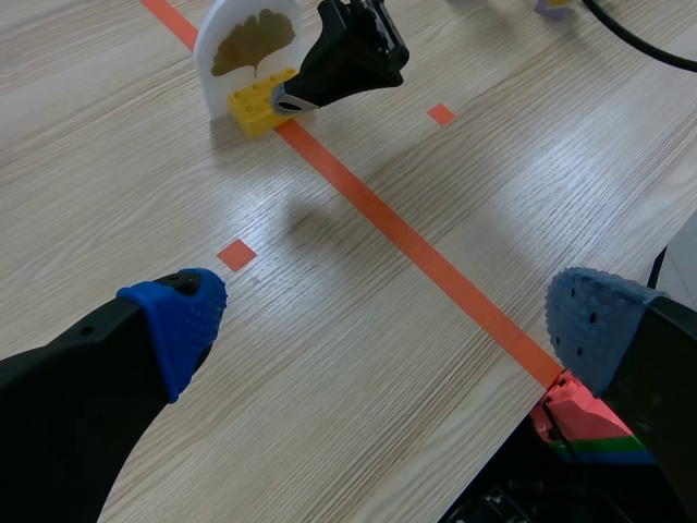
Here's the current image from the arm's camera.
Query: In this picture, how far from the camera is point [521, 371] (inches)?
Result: I'd say 11.0 in.
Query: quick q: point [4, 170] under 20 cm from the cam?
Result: no
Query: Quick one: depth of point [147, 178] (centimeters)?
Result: Around 31.8 cm.
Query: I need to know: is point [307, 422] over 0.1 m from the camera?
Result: yes
